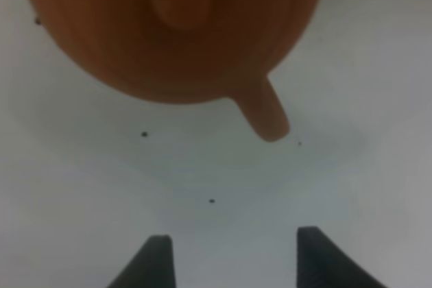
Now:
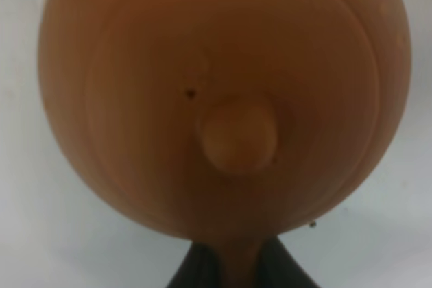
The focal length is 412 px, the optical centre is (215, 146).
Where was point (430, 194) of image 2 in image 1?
[344, 41]
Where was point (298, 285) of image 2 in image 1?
on the gripper
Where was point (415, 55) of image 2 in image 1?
out of view
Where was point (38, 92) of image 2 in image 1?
out of view
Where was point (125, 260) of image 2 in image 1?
[54, 78]
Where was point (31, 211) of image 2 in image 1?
out of view
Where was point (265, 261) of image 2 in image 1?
on the gripper
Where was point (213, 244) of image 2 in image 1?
on the gripper
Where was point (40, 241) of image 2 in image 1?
out of view
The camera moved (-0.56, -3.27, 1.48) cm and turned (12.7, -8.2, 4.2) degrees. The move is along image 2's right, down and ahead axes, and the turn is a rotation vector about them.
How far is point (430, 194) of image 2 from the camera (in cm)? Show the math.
Same point in image 1: (344, 41)
Lens distortion: small
With the camera's turn undone = (344, 41) rotated by (-12.7, 8.2, -4.2) degrees = (402, 120)
Disparity in y = 120 − 194 = -74 px
Pixels from centre = 120 − 146 = -26 px
Depth = (focal length × move down − pixels from centre × move ahead) ÷ disparity = (412 × (-3.27) − (-26) × 1.48) ÷ (-74) = (-1347.24 − (-38.48)) ÷ (-74) = -1308.76 ÷ (-74) = 17.7 cm
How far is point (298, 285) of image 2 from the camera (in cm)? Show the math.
Same point in image 1: it moves with the camera, so can't triangulate
Estimated depth ≈ 8.6 cm
